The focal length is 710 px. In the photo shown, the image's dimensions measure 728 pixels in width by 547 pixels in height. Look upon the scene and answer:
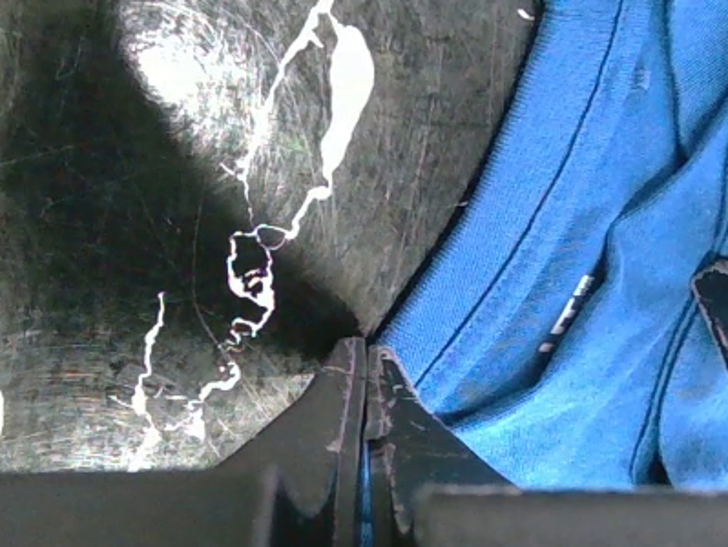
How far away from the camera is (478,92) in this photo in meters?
0.14

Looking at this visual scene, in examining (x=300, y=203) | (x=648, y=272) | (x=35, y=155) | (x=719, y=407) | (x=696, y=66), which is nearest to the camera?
(x=35, y=155)

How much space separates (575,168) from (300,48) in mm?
68

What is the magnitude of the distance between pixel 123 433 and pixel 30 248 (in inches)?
1.62

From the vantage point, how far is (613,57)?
0.479 ft

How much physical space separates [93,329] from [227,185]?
0.03m

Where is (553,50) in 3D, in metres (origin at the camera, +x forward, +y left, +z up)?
(0.140, -0.038, 0.044)

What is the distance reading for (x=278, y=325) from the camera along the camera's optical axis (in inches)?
5.54

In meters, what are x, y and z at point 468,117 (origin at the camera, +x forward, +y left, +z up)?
(0.140, -0.021, 0.031)

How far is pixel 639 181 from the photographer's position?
165 millimetres

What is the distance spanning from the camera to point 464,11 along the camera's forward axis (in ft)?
0.43

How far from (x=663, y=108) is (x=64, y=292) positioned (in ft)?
0.43

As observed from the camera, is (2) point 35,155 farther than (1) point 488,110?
No

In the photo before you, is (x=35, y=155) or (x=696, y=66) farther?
(x=696, y=66)

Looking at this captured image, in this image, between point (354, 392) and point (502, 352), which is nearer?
point (354, 392)

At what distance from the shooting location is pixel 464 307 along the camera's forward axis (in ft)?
0.52

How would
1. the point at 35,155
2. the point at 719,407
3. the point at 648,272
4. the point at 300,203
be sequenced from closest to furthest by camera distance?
the point at 35,155, the point at 300,203, the point at 648,272, the point at 719,407

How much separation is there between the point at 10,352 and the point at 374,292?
6.9cm

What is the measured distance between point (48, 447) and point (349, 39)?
91 mm

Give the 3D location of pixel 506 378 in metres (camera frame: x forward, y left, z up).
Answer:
(0.169, -0.034, -0.025)

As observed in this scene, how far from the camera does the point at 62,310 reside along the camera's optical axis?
121 mm

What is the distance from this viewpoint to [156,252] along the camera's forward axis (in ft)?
0.41

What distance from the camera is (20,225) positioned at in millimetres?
112
